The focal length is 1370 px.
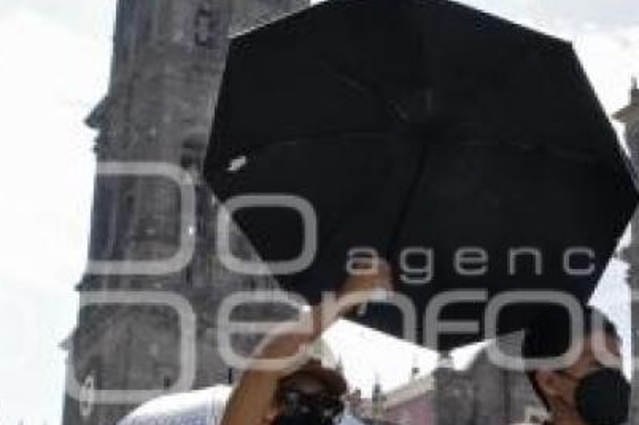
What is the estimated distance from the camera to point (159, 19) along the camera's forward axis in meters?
35.0

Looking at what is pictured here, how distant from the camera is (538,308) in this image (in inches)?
145

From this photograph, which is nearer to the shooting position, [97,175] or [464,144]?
[464,144]

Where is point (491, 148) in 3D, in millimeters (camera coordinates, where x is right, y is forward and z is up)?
(506, 4025, 187)

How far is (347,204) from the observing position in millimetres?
3942

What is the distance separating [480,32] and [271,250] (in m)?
0.87

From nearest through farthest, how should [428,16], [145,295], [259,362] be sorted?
1. [259,362]
2. [428,16]
3. [145,295]

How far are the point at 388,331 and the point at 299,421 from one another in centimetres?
78

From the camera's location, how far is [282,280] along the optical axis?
4.06 m

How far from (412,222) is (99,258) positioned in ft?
105

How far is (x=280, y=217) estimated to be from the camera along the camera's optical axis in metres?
4.03

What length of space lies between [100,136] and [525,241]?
33.1 meters

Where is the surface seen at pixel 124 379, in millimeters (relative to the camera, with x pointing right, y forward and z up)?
(-4308, 30507, -3699)

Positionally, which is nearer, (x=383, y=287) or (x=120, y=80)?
(x=383, y=287)

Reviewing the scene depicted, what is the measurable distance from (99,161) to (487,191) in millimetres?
32465

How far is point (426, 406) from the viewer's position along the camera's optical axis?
44.2 m

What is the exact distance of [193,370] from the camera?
31.5m

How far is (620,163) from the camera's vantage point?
4125mm

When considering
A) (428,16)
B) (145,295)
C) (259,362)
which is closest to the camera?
(259,362)

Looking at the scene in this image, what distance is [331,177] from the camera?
12.9 feet

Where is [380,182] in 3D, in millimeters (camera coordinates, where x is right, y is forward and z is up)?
(175, 3925, 86)

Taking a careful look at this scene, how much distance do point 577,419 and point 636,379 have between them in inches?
1652
